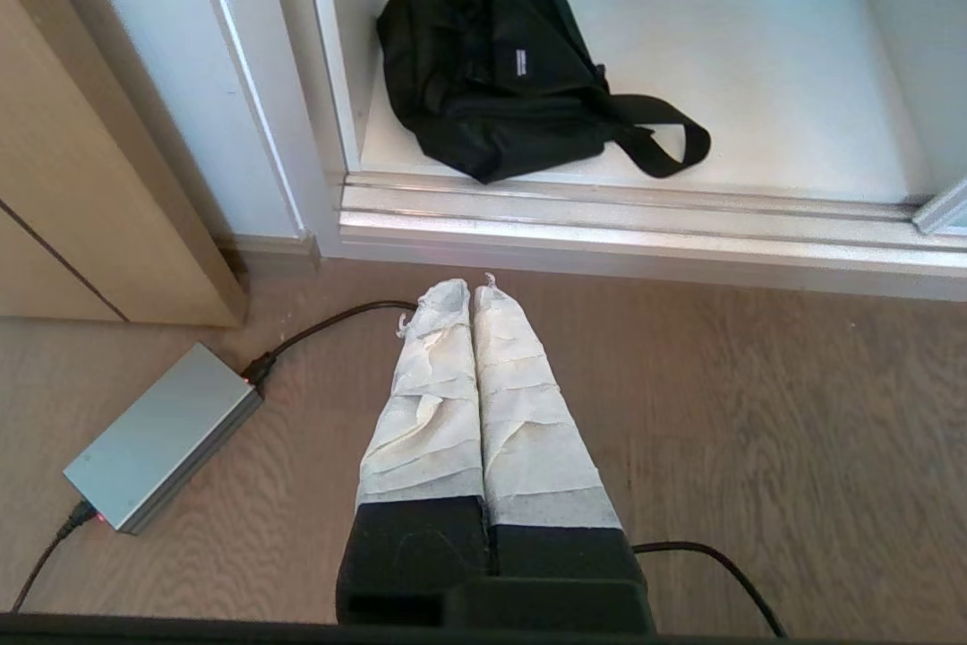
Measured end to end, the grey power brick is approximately 21.7 cm.
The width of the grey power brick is 11.3 cm.
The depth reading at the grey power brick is 68.4 cm.
